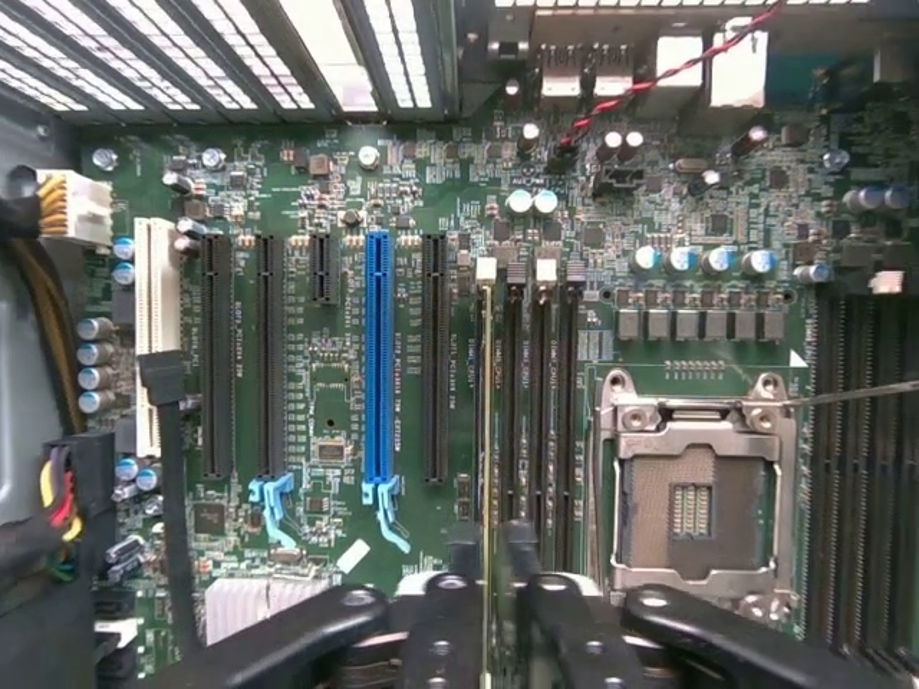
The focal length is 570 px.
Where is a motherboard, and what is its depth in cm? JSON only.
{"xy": [438, 326], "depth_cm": 20.6}
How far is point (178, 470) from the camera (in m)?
0.20
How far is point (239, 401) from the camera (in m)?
0.21
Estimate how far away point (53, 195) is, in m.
0.19
